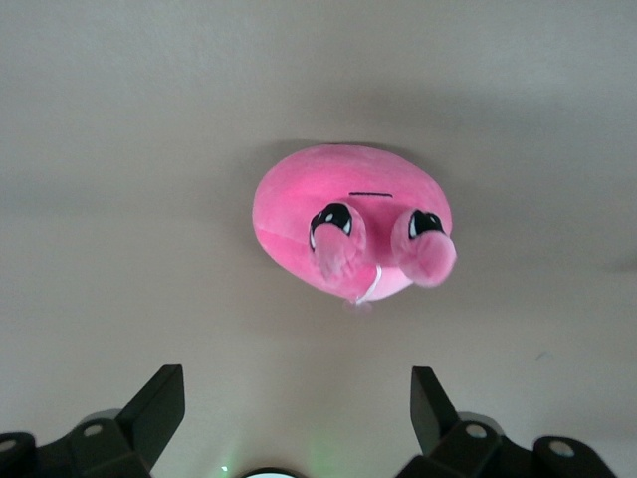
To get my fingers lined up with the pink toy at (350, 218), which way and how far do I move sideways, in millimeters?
The TCP must translate sideways to align with the pink toy at (350, 218), by 31 millimetres right.
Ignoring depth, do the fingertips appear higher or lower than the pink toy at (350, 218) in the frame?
The fingertips are lower in the frame.
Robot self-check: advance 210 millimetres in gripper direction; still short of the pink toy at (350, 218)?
no
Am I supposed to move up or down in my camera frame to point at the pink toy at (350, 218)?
For the jaws to point directly at the pink toy at (350, 218), the camera frame direction is up.
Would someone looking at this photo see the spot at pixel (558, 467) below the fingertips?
Yes.
